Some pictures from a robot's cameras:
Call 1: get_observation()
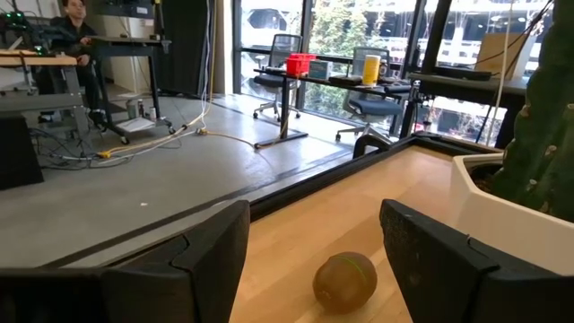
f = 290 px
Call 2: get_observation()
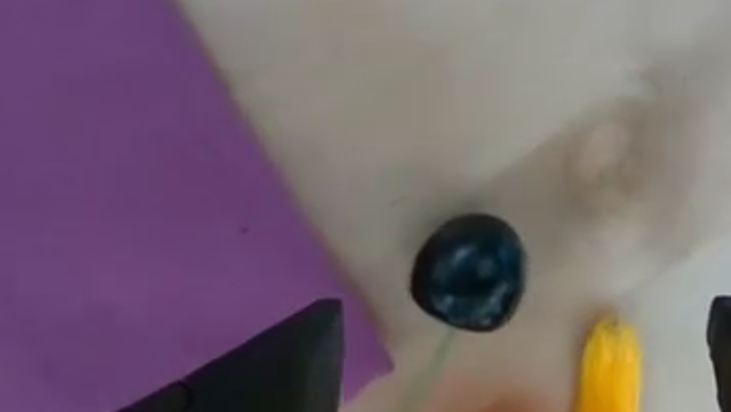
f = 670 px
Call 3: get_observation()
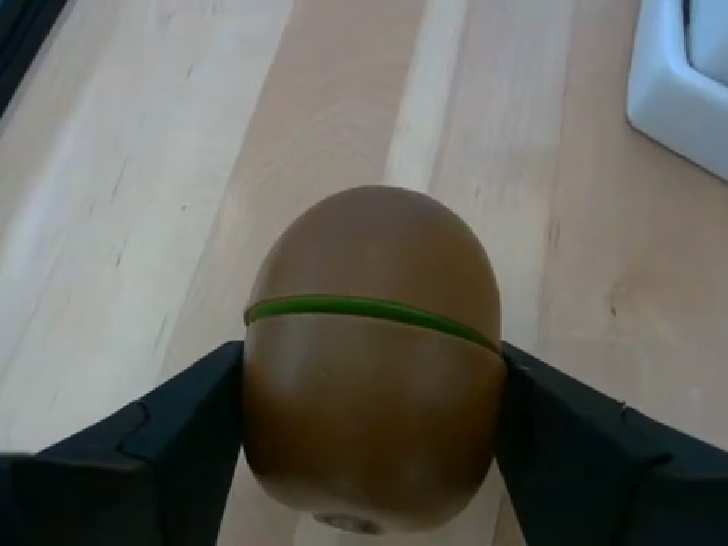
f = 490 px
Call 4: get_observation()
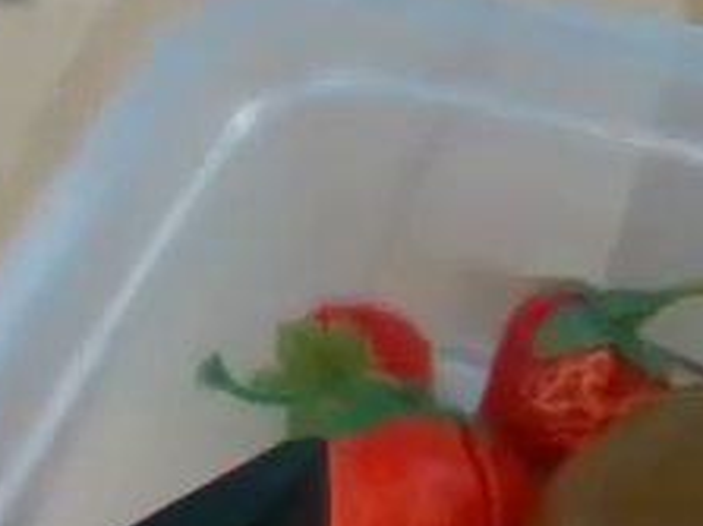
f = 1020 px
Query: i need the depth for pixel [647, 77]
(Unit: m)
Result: Approximately 0.14 meters.
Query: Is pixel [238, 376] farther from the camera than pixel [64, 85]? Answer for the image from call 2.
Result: No.
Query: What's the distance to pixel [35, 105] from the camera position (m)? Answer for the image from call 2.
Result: Approximately 0.13 meters.
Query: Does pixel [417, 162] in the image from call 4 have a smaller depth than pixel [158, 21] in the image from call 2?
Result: No.
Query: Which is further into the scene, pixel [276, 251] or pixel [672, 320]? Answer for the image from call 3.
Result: Pixel [672, 320].
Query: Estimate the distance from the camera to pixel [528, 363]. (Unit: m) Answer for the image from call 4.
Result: Approximately 0.16 meters.
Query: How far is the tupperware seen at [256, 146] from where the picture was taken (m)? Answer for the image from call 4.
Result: Approximately 0.17 meters.
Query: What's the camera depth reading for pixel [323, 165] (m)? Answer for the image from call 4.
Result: Approximately 0.20 meters.
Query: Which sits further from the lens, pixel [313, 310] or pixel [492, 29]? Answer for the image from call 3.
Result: Pixel [492, 29].
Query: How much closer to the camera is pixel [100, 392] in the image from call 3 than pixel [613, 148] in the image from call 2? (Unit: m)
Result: 0.02 meters.
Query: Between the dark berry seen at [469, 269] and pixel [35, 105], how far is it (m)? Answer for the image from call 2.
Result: Approximately 0.09 meters.
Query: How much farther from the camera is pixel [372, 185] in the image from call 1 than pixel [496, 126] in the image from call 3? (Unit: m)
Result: 0.38 meters.
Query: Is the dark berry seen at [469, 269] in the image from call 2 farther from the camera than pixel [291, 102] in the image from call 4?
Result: No.
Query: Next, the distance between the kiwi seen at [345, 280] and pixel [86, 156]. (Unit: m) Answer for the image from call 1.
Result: Approximately 2.76 meters.
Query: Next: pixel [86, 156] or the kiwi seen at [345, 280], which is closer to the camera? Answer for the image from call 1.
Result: The kiwi seen at [345, 280].
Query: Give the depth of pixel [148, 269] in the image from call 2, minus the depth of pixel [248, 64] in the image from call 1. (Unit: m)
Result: -4.43 meters.
